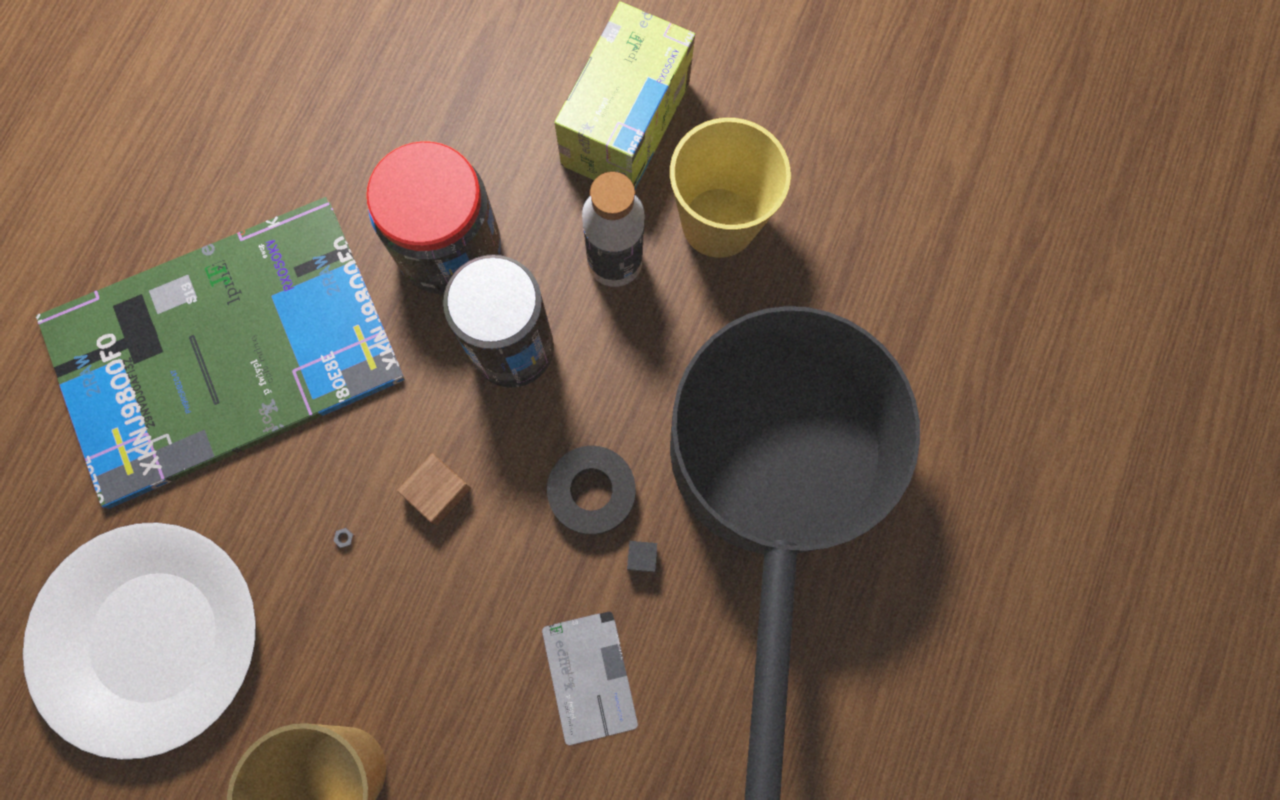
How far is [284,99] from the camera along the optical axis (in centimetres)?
80.4

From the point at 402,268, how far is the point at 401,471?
0.156 meters

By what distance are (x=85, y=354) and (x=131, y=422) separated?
6.8cm

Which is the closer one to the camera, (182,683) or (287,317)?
(182,683)

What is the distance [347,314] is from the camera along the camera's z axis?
2.466 ft

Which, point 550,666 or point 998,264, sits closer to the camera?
point 550,666

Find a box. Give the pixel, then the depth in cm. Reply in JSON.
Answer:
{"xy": [625, 95], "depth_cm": 72.9}

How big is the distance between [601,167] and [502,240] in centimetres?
10.0

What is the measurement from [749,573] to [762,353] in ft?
0.566

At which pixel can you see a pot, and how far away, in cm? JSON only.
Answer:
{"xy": [789, 467], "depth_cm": 73.7}

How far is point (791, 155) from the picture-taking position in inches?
31.44

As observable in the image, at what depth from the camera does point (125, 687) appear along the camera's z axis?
69.5 cm

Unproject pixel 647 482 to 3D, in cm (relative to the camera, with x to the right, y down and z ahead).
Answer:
(0.6, 6.4, 73.7)

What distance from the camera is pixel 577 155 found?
2.495ft

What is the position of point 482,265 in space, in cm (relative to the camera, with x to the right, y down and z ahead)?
(-10.7, -9.1, 64.5)

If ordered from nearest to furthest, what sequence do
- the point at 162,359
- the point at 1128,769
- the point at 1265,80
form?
the point at 1128,769 < the point at 162,359 < the point at 1265,80

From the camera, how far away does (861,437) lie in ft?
2.437

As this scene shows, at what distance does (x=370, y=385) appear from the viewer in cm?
73.9

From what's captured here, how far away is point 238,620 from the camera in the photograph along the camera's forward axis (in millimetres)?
695
